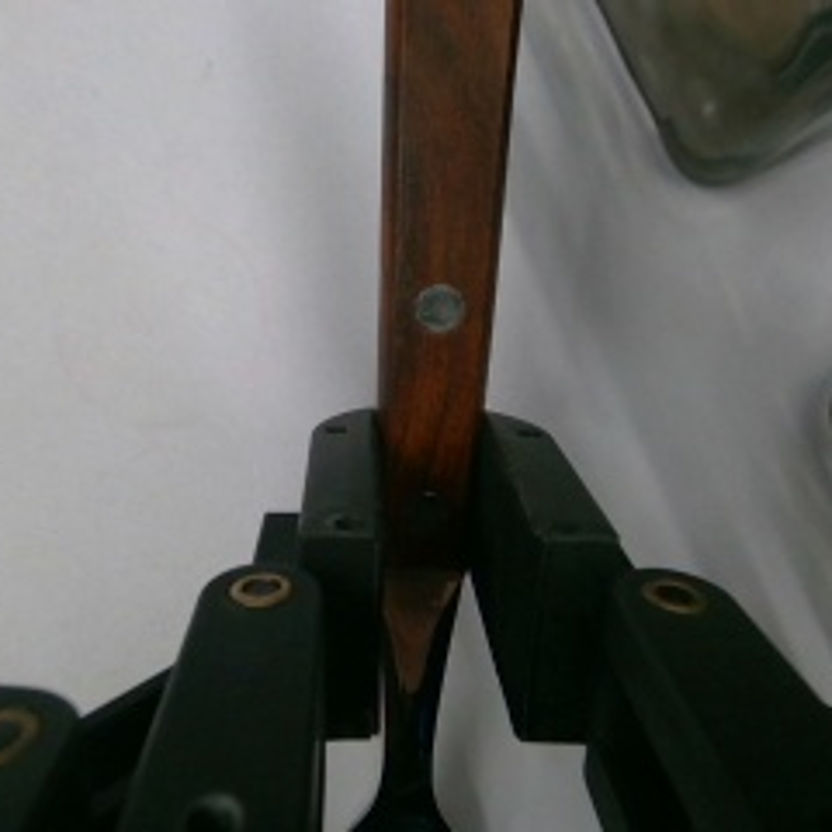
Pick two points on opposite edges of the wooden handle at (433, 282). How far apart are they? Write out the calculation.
Physical size ≈ 1.2 cm
Endpoints: (383, 280), (494, 285)
Apparent size = √((494 - 383)² + (285 - 280)²) = 111 px
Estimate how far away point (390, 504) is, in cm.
8.9
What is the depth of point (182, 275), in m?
0.135
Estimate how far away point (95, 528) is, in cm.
13.4
